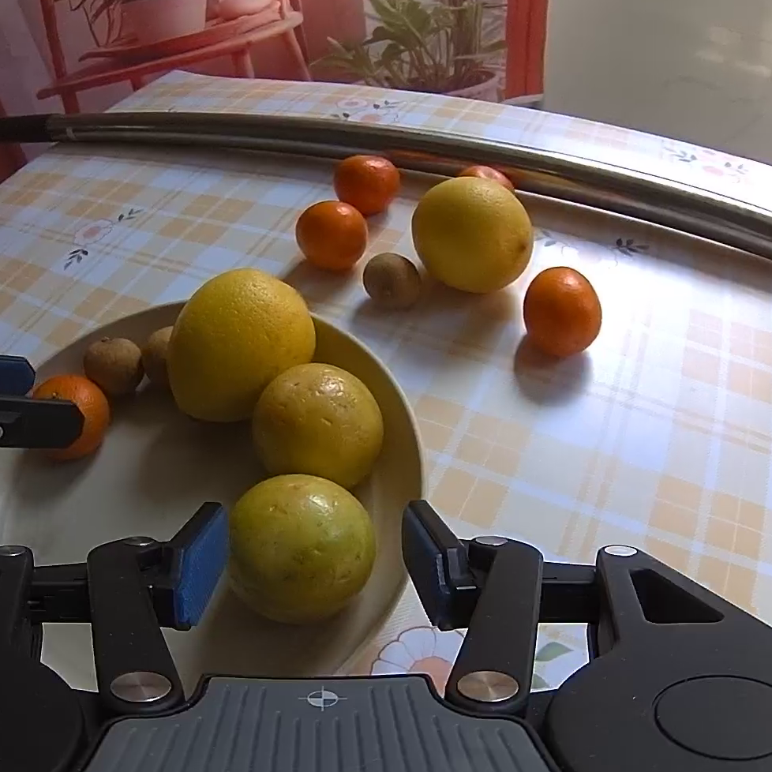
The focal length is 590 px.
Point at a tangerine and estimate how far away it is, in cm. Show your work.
Location: (331, 231)
Opposite edges: (296, 236), (367, 236)
Apparent size = 367 − 296 = 71 px
True size ≈ 3.7 cm
Distance from the camera = focal length × true size ÷ apparent size = 590 × 3.7 ÷ 71 = 30.7 cm
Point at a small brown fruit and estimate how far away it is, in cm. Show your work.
Location: (392, 282)
Opposite edges: (362, 280), (421, 280)
Apparent size = 421 − 362 = 59 px
True size ≈ 2.8 cm
Distance from the camera = focal length × true size ÷ apparent size = 590 × 2.8 ÷ 59 = 28.0 cm
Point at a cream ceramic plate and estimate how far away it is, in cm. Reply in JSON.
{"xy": [160, 463], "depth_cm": 23.9}
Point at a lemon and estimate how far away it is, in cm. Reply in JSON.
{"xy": [471, 231], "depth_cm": 25.0}
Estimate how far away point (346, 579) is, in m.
0.164
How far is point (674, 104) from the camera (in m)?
1.076
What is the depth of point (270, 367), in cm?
21.6
